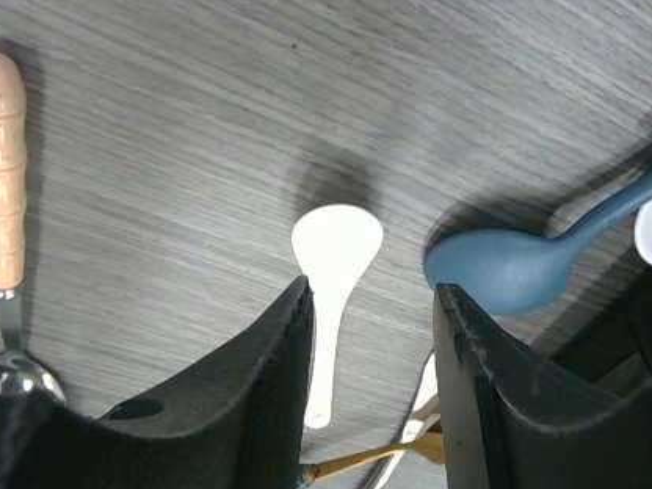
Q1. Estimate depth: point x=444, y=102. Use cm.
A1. The depth of point x=444, y=102 is 15.3 centimetres.

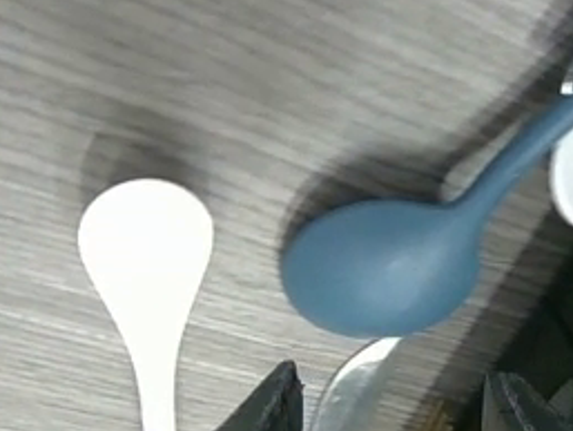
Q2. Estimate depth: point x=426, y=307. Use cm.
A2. The depth of point x=426, y=307 is 19.3 centimetres.

